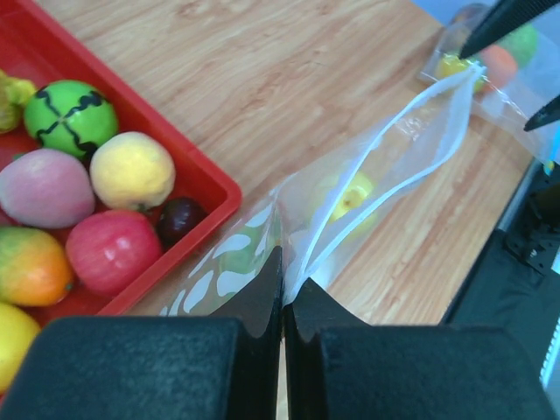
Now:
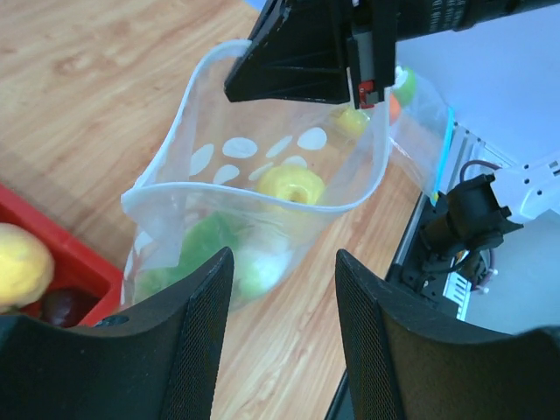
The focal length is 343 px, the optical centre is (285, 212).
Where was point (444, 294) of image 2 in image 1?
[553, 268]
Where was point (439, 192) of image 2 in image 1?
[554, 162]
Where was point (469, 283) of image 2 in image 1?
out of view
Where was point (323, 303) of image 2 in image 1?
[418, 256]
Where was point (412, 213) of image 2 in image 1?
[520, 181]
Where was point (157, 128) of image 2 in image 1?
[265, 71]
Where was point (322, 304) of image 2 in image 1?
[417, 257]
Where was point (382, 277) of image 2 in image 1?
[483, 241]
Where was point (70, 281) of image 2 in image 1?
[186, 194]
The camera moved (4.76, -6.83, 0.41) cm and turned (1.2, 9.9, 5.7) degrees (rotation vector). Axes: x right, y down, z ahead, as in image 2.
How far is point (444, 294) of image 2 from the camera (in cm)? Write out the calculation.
Match in image 1: (553, 268)
Lens distortion: small
Without the rotation = (553, 268) rotated by (-1.2, -9.9, -5.7) degrees = (473, 248)
Parallax in y = 248 - 294 = -46 px
Pixels from centre = 248 - 212 = 36 px
Depth = (focal length * move down - pixels from centre * move ahead) / parallax = (343 * (-6.83) - 36 * 0.41) / (-46) = (-2342.69 - 14.76) / (-46) = -2357.45 / (-46) = 51.2 cm
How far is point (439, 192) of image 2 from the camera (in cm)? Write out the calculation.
Match in image 1: (554, 162)
Lens distortion: small
Without the rotation = (554, 162) rotated by (-1.2, -9.9, -5.7) degrees = (463, 153)
Parallax in y = 153 - 192 = -39 px
Pixels from centre = 153 - 212 = -59 px
Depth = (focal length * move down - pixels from centre * move ahead) / parallax = (343 * (-6.83) - (-59) * 0.41) / (-39) = (-2342.69 - (-24.19)) / (-39) = -2318.5 / (-39) = 59.4 cm
